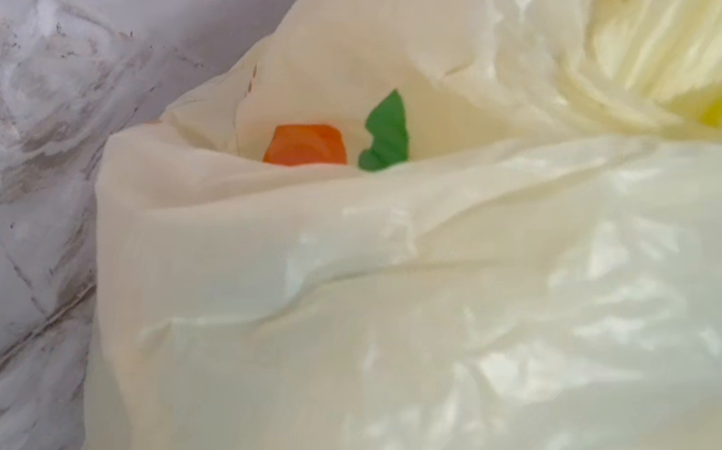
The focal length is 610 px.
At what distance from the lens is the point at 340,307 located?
0.075m

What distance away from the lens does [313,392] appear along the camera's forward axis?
0.071 metres

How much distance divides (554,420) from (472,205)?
0.082 feet

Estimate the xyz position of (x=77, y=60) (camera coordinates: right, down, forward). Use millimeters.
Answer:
(-137, -75, 273)

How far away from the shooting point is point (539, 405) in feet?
0.266

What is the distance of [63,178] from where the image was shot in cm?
25.2

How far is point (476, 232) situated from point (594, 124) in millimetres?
25

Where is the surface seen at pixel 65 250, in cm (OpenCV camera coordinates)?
(-12.6, 1.1, 24.1)

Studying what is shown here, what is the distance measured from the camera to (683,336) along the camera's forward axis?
9.2 cm

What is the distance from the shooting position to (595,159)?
0.279 feet

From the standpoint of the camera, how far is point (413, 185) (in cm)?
7.9

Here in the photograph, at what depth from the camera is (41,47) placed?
272 mm

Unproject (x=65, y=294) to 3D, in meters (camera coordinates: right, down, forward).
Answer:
(-0.122, 0.028, 0.235)

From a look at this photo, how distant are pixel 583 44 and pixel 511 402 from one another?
0.159 ft

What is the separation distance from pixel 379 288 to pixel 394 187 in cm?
1.2

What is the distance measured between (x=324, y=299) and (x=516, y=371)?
0.023 m

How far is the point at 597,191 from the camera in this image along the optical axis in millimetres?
85
